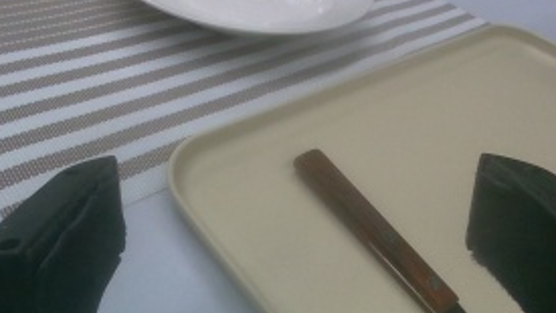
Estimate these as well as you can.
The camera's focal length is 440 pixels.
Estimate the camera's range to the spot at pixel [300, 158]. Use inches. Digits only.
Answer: 9.1
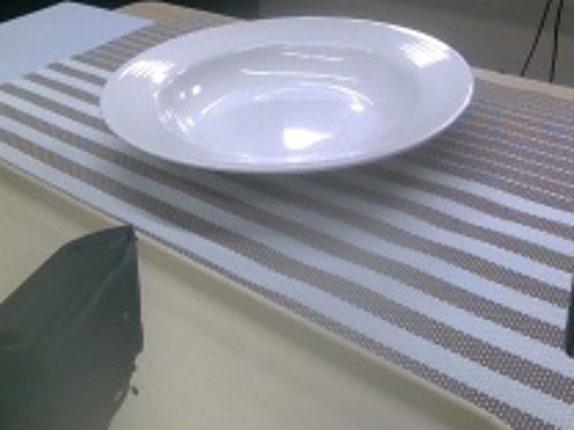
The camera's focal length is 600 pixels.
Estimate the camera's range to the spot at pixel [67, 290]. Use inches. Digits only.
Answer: 3.0
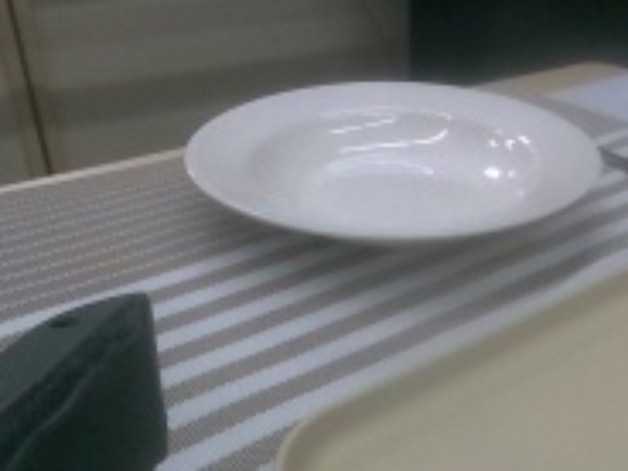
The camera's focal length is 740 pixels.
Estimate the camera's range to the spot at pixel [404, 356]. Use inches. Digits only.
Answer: 11.2
